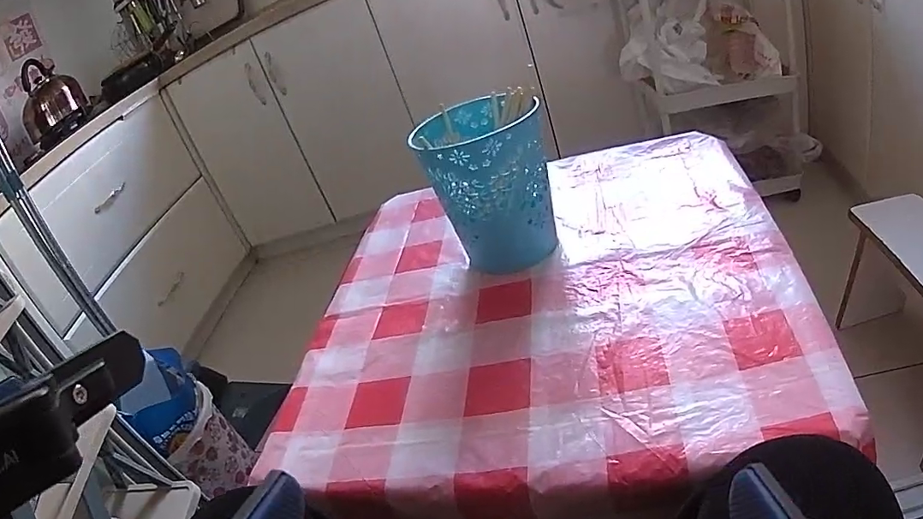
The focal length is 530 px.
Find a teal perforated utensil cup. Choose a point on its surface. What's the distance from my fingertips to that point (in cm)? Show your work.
Where the fingertips would meet: pixel (521, 474), depth ≈ 12.9 cm
Teal perforated utensil cup: pixel (487, 170), depth ≈ 47.0 cm
Forward = object depth - fingertip depth = 47.0 - 12.9 = 34.1 cm
Right of the fingertips ≈ -2.9 cm
Down from the fingertips ≈ -18.2 cm
Total distance = sqrt(forward^2 + right^2 + down^2) = sqrt(34.1^2 + (-2.9)^2 + (-18.2)^2) = 38.8 cm
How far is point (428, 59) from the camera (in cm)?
126.1
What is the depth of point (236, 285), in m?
1.632
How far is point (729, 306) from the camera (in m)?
0.434
